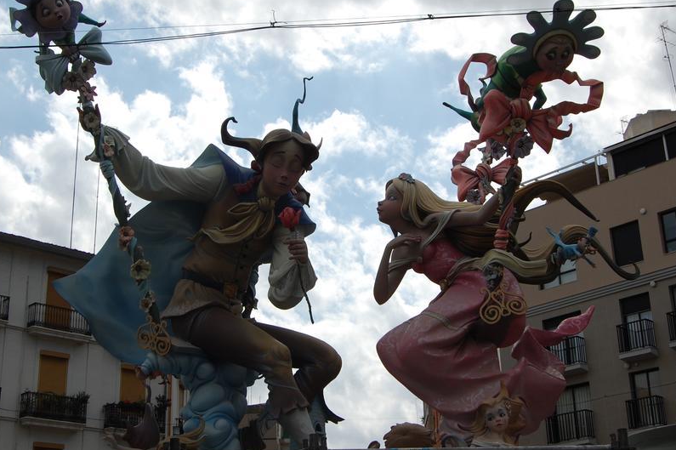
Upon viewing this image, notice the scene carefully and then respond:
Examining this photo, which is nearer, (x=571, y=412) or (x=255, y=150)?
(x=255, y=150)

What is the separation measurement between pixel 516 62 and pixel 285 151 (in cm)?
223

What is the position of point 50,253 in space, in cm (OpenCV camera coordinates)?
(-760, 74, 2810)

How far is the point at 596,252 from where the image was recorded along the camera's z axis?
28.5ft

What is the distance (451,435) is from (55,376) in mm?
20754

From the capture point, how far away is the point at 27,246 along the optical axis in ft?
90.7

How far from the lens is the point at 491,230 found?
8718 millimetres

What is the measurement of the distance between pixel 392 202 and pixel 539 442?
68.3 feet

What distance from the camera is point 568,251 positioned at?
27.6ft

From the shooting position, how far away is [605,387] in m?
26.8

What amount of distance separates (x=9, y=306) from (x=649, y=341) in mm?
15891

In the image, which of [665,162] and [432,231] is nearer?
[432,231]

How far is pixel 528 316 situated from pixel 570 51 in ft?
69.4

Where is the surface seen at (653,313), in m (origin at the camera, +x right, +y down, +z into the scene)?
(7.81, 2.19, 26.67)

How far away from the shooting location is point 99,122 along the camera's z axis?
27.5 ft

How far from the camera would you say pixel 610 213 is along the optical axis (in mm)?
28177

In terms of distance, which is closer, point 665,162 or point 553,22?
point 553,22

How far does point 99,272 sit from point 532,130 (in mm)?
3896

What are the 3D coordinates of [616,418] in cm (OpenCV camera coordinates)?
(675, 470, 2614)

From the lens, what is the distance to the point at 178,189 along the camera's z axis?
28.4 ft

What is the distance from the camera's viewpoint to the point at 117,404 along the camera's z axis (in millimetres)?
27276
